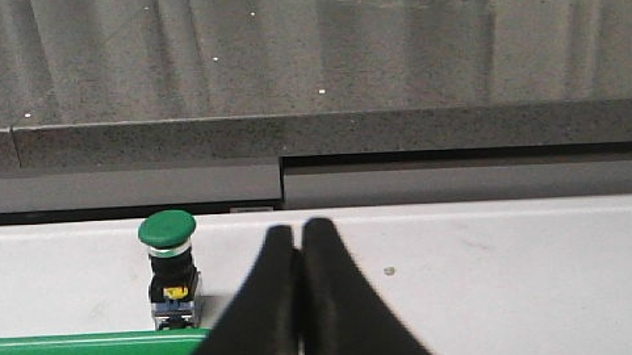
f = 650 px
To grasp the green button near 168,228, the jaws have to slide left.
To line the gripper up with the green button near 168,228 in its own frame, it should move 8.8 centimetres to the left and 16.3 centimetres down.
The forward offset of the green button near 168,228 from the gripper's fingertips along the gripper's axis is 27.2 centimetres.
